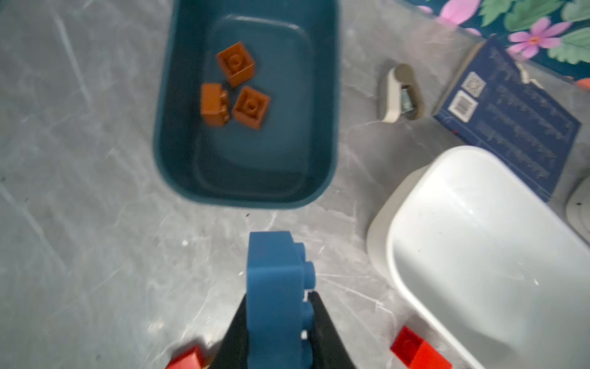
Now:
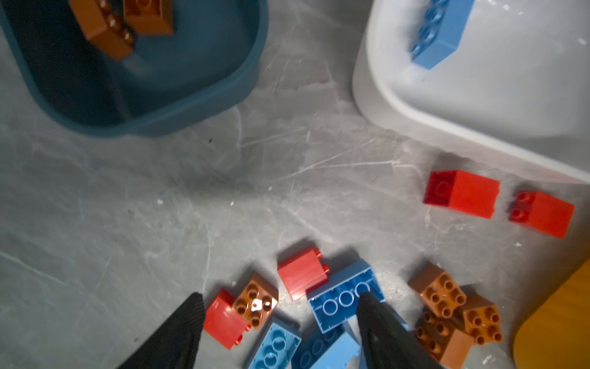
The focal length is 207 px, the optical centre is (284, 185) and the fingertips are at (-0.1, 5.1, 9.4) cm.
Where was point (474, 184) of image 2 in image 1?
[432, 361]
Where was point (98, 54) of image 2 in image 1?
[199, 121]
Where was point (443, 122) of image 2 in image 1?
[418, 303]
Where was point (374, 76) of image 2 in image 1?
[387, 245]
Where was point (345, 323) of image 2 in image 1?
out of view
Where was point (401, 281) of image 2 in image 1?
out of view
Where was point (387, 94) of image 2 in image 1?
[390, 262]
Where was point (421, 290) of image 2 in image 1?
out of view
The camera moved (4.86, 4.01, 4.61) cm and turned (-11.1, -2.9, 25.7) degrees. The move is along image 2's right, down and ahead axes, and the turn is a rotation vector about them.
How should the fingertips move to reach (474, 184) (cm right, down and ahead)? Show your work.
In image 1: (432, 361)
Lens distortion: small, but non-square pixels can throw off triangulation
Depth by eye ≈ 17.4 cm
Right of the camera = (x - centre x) × depth / focal length = (474 - 284) × 17.4 / 207 = 16.0 cm
Down from the camera = (y - centre y) × depth / focal length = (184 - 185) × 17.4 / 207 = -0.1 cm
Offset = (right, down, depth) - fingertips = (16.0, -0.1, 17.4) - (-0.1, 5.1, 9.4) = (16.1, -5.2, 8.0) cm
Would closing now pinch that exact spot? no
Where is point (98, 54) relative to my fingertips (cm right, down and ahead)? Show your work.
In image 1: (199, 121)
Lens distortion: small
Without the rotation = (199, 121) rotated by (11.1, 2.9, -25.7) degrees = (177, 122)
Disparity in x = 177 - 98 = 79 px
Pixels from centre = 177 - 284 = -107 px
Depth = (focal length × move right - pixels from centre × move ahead) / disparity = (207 × 4.86 - (-107) × 4.61) / 79 = (1006.02 - (-493.27)) / 79 = 1499.29 / 79 = 19.0 cm
Right of the camera ≈ -17.2 cm
Down from the camera ≈ -11.4 cm
Offset = (right, down, depth) - fingertips = (-17.2, -11.4, 19.0) - (-0.1, 5.1, 9.4) = (-17.1, -16.5, 9.6) cm
Would closing now pinch that exact spot? no
